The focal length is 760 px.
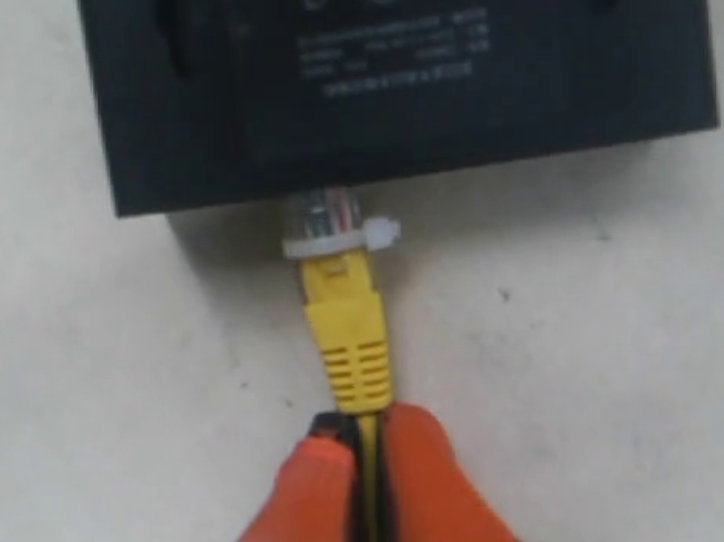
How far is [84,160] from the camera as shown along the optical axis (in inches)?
5.18

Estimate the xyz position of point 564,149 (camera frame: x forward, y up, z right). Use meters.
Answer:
(0.103, 0.016, 0.027)

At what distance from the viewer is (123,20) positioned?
103 mm

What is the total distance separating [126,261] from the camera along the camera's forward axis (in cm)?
13.3

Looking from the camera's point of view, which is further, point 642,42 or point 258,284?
point 258,284

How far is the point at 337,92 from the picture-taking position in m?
0.102

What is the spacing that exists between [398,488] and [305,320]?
1.87 inches

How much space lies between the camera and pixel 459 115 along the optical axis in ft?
0.335

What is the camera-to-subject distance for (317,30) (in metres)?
0.101

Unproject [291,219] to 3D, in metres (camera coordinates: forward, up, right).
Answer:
(0.113, 0.008, -0.010)

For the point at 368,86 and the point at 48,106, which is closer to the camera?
the point at 368,86

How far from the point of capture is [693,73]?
10.2 cm

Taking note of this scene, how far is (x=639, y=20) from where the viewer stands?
0.331 feet

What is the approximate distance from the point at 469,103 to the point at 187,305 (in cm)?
6.2

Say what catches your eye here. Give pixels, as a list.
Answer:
- clear plug [333, 227]
- yellow ethernet cable [348, 336]

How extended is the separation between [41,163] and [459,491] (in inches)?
3.55

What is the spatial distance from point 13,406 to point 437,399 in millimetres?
75
